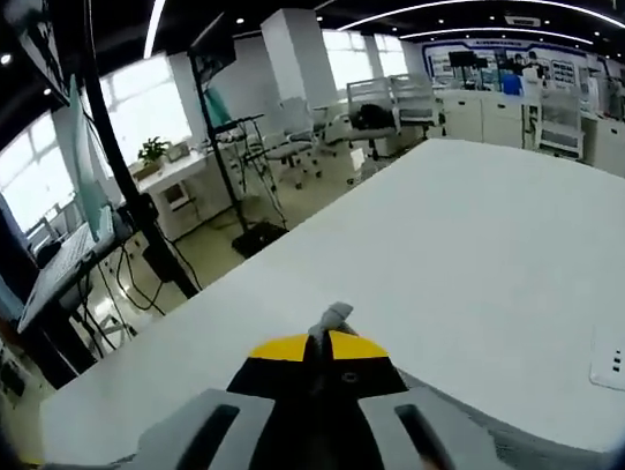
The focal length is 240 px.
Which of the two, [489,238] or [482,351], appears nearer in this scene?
[482,351]

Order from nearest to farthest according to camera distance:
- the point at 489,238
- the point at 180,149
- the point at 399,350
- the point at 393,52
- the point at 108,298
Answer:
the point at 399,350, the point at 489,238, the point at 108,298, the point at 180,149, the point at 393,52

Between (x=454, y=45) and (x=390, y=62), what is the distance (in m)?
2.087

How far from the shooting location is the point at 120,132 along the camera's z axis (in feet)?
9.471

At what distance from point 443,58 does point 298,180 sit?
20.291ft

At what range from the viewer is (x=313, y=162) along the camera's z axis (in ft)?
11.055

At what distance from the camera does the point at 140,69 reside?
2.709m

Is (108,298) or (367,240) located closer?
(367,240)

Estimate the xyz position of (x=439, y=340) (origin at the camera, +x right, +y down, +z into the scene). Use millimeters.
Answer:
(113, 95, 182)

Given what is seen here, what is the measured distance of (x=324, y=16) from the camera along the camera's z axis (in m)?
3.583

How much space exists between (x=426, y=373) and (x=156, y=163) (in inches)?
106.16

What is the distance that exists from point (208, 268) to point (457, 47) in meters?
7.622

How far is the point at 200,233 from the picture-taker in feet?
7.776

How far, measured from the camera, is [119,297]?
171.4 centimetres

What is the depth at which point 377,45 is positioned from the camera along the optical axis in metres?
4.934

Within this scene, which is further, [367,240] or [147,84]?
[147,84]

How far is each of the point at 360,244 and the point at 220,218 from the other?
8.056 ft

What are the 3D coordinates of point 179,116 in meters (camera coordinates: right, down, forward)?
(-2.382, -2.096, 3.511)

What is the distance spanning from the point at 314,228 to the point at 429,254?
18.8cm

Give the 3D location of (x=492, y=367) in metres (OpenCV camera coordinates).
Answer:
(0.150, 0.113, 0.139)

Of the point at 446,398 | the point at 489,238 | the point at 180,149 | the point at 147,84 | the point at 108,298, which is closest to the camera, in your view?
the point at 446,398

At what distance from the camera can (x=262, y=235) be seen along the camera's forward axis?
5.760 ft

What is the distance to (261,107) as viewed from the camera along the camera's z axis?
418.3 centimetres
